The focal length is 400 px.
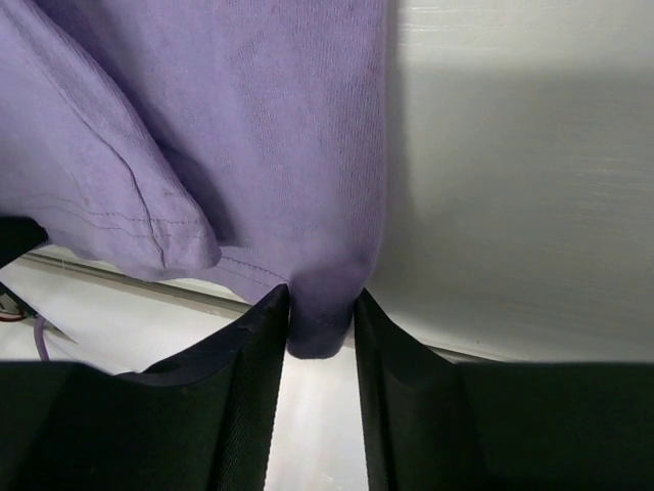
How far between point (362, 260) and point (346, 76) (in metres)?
0.058

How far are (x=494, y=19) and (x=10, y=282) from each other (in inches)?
14.54

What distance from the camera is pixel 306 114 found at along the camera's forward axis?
10.3 centimetres

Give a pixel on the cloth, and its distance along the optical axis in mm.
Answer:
[235, 113], 112 mm

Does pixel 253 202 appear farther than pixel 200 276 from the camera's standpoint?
No

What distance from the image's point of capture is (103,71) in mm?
114

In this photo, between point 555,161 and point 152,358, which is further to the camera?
point 152,358

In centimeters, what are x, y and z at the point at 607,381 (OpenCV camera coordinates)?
(2.3, 1.2, 3.3)

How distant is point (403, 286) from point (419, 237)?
0.025m

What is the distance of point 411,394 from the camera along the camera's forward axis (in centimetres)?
4.0

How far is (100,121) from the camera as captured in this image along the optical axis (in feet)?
0.399

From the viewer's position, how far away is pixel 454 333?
0.149 metres

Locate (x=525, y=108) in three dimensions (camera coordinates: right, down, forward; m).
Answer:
(0.041, -0.029, 0.086)

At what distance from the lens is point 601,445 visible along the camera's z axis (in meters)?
0.030

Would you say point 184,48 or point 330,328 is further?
point 330,328

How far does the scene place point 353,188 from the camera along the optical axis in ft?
0.371

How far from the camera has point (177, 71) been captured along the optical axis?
11.1cm

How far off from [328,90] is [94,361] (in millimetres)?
396
